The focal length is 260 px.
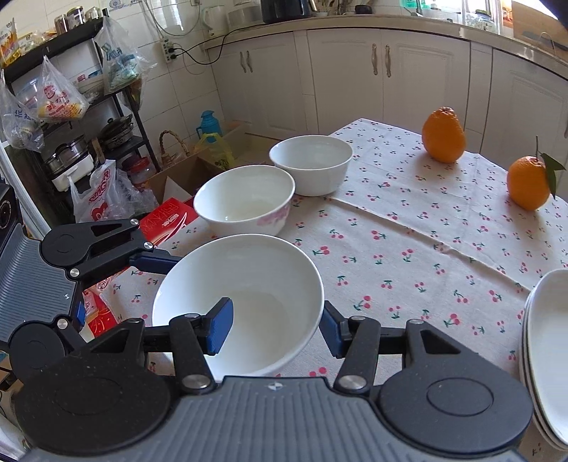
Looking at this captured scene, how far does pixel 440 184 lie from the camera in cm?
33.4

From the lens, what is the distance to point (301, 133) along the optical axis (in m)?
1.446

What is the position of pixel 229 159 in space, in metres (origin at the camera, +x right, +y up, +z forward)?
(-0.234, 0.434, 1.298)

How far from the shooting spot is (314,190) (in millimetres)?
324

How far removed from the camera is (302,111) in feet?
4.342

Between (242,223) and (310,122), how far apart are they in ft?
4.248

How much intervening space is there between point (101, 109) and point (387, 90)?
1548 mm

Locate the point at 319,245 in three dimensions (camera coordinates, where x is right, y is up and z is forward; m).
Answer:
(0.049, -0.001, 0.287)

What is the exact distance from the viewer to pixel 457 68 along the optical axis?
63.2 cm

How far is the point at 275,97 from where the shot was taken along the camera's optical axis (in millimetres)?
1382

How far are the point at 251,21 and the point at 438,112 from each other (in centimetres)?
146.6

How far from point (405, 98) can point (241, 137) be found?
3.728 ft

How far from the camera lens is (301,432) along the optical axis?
0.127 ft

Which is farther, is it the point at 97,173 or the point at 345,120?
the point at 345,120

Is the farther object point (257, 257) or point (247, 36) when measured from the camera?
point (247, 36)

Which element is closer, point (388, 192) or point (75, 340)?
point (75, 340)

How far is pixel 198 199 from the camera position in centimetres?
28.9

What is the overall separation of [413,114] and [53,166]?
163.2cm

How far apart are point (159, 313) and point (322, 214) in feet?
0.755

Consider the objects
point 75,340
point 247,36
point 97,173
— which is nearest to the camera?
point 75,340

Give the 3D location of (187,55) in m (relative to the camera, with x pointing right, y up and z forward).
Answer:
(-0.583, 1.251, 1.361)

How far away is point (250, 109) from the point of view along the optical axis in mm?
1600

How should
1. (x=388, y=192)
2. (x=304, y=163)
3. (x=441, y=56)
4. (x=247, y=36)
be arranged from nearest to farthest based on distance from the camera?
(x=388, y=192) → (x=304, y=163) → (x=441, y=56) → (x=247, y=36)
